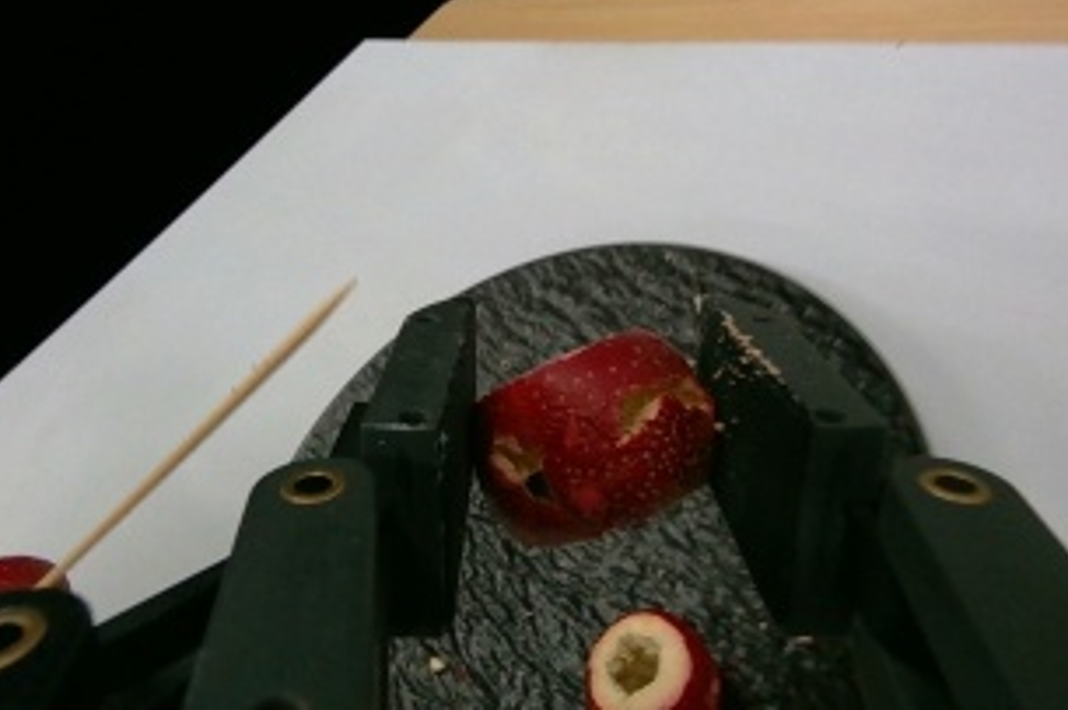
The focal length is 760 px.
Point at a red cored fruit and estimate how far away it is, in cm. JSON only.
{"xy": [593, 442], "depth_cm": 8.6}
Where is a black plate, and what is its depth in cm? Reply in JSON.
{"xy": [544, 596], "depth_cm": 21.7}
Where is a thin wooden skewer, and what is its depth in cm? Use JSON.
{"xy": [316, 316], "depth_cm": 37.5}
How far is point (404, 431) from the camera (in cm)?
7.1
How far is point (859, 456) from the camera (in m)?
0.069
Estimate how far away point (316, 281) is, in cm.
39.7
